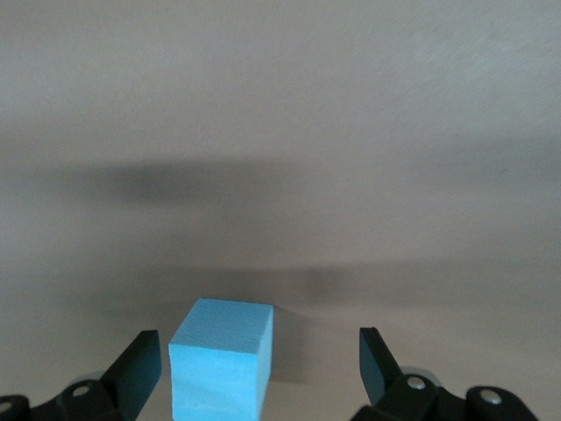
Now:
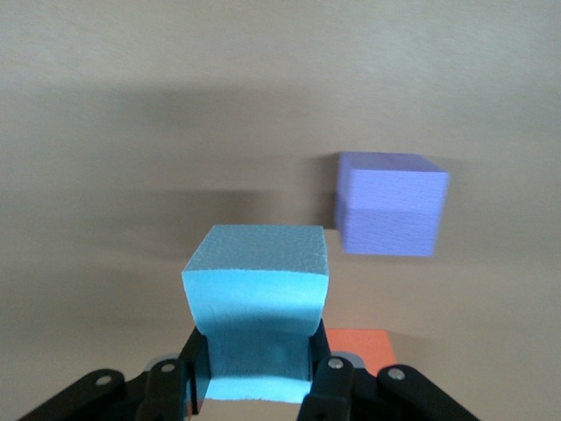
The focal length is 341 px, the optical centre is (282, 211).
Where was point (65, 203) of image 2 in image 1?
[392, 112]
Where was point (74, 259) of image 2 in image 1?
[385, 198]
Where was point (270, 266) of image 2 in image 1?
out of view
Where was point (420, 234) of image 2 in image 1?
out of view
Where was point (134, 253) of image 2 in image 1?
[477, 183]
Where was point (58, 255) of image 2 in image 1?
[362, 194]
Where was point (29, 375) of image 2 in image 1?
[276, 379]
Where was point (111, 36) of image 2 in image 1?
out of view
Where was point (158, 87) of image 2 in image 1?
out of view
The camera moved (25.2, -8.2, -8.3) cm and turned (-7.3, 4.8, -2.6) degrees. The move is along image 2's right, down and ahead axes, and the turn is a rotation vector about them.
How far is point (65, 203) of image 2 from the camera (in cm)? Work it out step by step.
Same point in image 1: (392, 112)
Lens distortion: small
With the camera's turn undone = (392, 112) rotated by (7.3, -4.8, 2.6) degrees = (371, 71)
Parallax in x = 371 - 65 = 306 px
Pixels from centre = 371 - 282 = 89 px
Depth = (focal length · move right - pixels from centre · move ahead) / parallax = (341 · 25.2 - 89 · (-8.3)) / 306 = (8593.2 - (-738.7)) / 306 = 9331.9 / 306 = 30.5 cm
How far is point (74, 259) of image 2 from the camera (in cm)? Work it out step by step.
Same point in image 1: (385, 198)
Lens distortion: small
With the camera's turn undone = (385, 198) rotated by (7.3, -4.8, 2.6) degrees = (357, 159)
Parallax in x = 357 - 74 = 283 px
Pixels from centre = 357 - 282 = 75 px
Depth = (focal length · move right - pixels from centre · move ahead) / parallax = (341 · 25.2 - 75 · (-8.3)) / 283 = (8593.2 - (-622.5)) / 283 = 9215.7 / 283 = 32.6 cm
